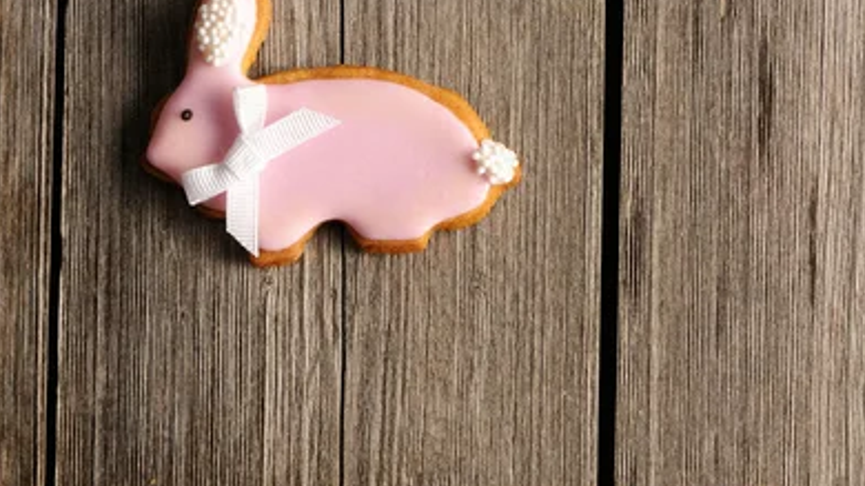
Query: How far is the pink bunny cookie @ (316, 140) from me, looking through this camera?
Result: 18.1 inches, roughly.
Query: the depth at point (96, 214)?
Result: Looks like 18.6 inches.
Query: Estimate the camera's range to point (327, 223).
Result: 18.4 inches or so.
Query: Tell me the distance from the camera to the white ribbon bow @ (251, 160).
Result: 17.9 inches or so.
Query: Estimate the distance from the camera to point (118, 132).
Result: It's 18.6 inches away.
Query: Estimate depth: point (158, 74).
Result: Maybe 18.6 inches.
